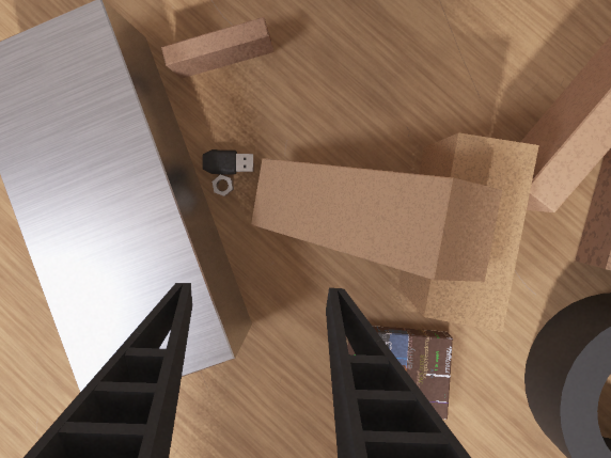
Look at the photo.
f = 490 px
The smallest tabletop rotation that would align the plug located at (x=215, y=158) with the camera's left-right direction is 2°.
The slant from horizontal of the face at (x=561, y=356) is 90°.
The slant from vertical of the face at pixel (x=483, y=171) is 90°.
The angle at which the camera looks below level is 85°.
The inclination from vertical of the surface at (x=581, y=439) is 90°.
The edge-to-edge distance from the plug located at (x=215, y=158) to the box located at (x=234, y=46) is 5.3 centimeters.
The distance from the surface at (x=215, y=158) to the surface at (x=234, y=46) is 7.3 centimeters.
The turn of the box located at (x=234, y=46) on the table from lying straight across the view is 14°.
